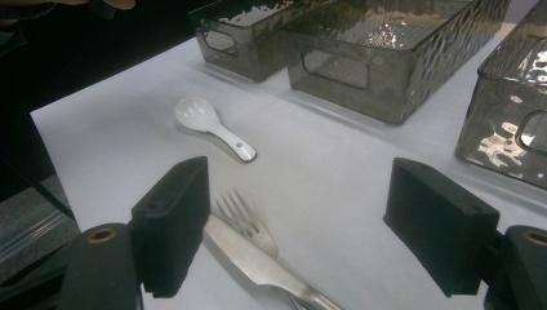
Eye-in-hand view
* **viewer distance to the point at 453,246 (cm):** 7.0
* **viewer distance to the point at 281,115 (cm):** 32.2
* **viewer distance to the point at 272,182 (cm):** 25.0
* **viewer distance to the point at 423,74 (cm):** 25.5
